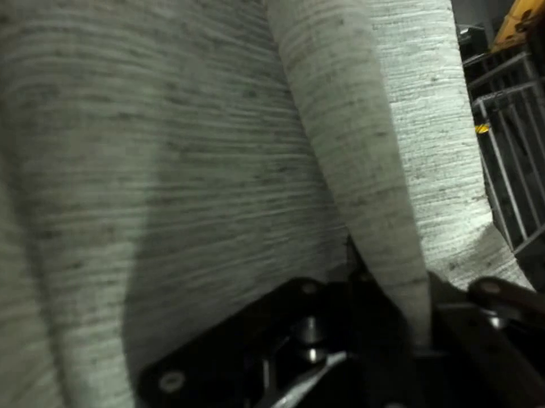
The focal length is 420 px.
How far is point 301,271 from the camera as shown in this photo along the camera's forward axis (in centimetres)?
15.1

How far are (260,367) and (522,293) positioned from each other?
0.074 metres

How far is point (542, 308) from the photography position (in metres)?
0.105

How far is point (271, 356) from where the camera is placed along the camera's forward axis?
10.6cm

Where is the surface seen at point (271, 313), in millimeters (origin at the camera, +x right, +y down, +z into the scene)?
(0, 28, 108)

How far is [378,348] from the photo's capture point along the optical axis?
3.45 inches

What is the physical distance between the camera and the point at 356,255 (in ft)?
0.467

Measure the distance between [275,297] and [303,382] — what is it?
0.084 ft

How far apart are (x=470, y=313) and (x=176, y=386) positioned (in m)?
0.069

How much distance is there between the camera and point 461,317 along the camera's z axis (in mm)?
97

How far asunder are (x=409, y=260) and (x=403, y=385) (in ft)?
0.198

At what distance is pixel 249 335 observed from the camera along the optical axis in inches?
3.91

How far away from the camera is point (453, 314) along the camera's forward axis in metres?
0.099

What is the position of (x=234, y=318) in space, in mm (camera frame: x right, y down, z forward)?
(-10, 29, 107)

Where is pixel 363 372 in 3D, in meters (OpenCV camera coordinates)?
(0.018, 0.032, 0.079)

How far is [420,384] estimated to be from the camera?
7.6 centimetres
